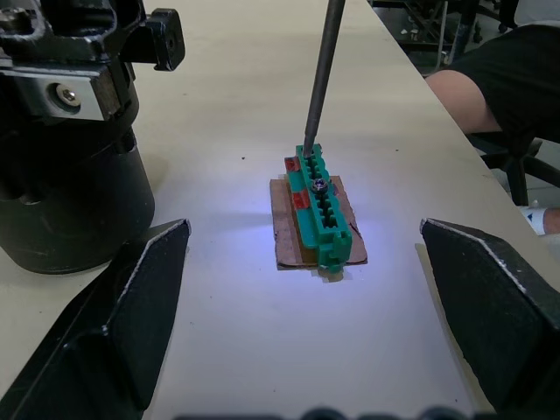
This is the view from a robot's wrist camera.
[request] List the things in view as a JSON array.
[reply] ["green slotted block", "brown cardboard piece", "thin dark rod", "black gripper fingers", "black cylindrical device", "pale table", "chair", "person's leg"]
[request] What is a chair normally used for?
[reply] It is used for sitting on.
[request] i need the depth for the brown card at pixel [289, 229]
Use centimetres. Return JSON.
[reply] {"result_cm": 11}
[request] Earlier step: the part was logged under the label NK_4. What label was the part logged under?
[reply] NK_4
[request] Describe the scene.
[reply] A green slotted part with red bits sits on a piece of brown cardboard on a pale table, with a thin dark rod touching or just above it. Black gripper fingers frame it on both sides, and a black cylindrical device stands at the left. A seated person's bare leg and part of a chair show at the upper right.
